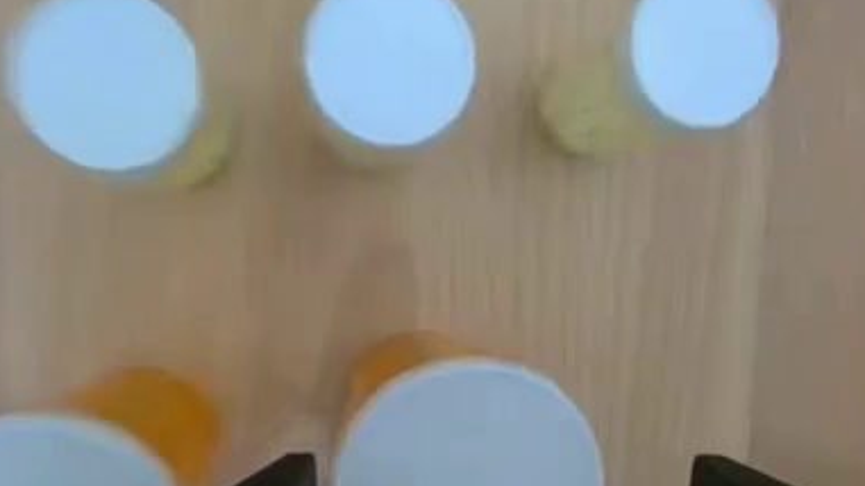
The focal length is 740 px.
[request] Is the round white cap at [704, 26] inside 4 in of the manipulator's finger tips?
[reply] Yes
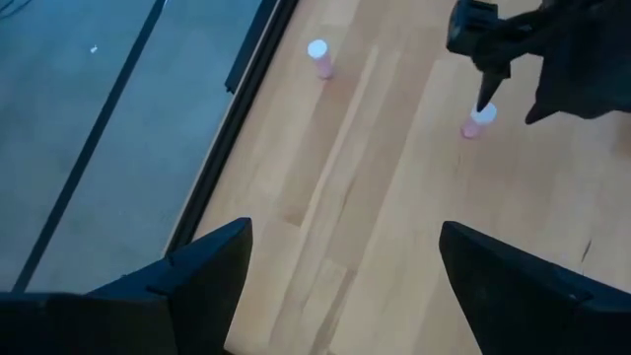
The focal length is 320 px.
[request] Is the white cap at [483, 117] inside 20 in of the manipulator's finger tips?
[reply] Yes
